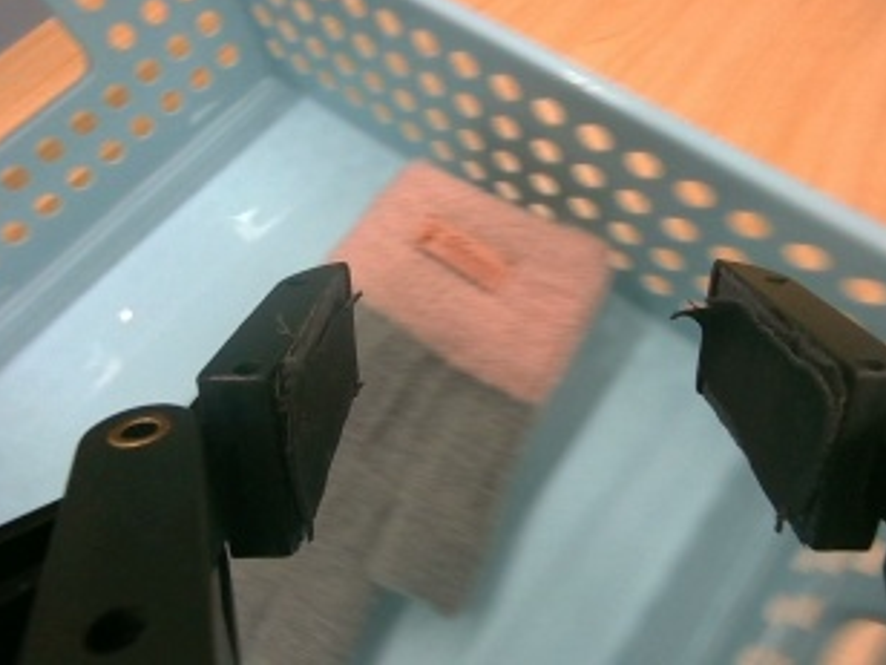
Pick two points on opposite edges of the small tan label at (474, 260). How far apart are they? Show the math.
Real span ~ 3.1 cm
Opposite edges: (421, 228), (505, 279)
Apparent span = sqrt((505 - 421)**2 + (279 - 228)**2) = 98 px
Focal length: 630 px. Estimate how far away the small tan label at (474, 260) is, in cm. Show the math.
Depth = focal length * real span / apparent span = 630 * 3.1 / 98 = 19.9 cm
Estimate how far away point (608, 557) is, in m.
0.188
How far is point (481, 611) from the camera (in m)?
0.185
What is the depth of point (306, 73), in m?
0.248
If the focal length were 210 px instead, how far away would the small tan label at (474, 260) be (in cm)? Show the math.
Depth = focal length * real span / apparent span = 210 * 3.1 / 98 = 6.6 cm
